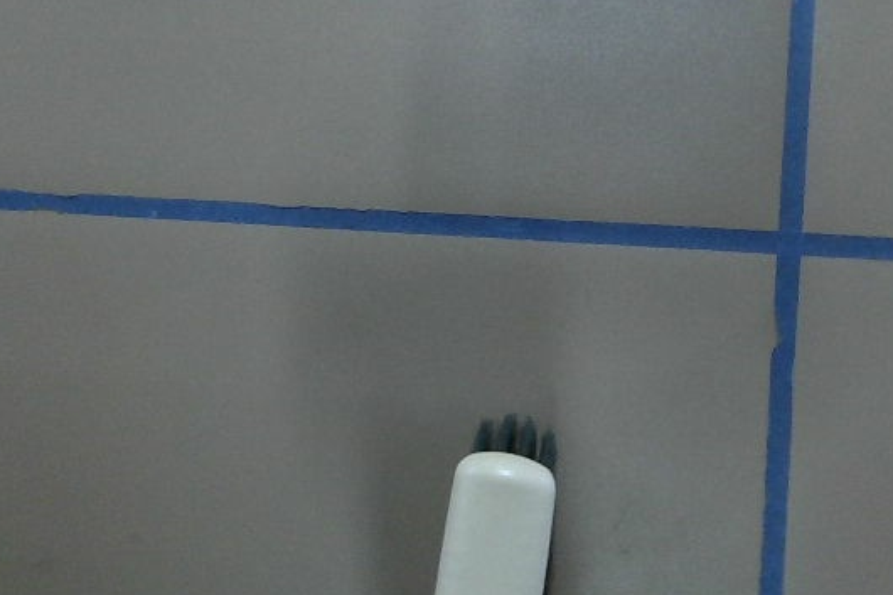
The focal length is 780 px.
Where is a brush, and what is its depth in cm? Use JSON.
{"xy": [499, 521], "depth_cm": 29.0}
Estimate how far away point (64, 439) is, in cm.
36.7
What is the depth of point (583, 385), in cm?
34.4
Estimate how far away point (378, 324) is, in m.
0.353
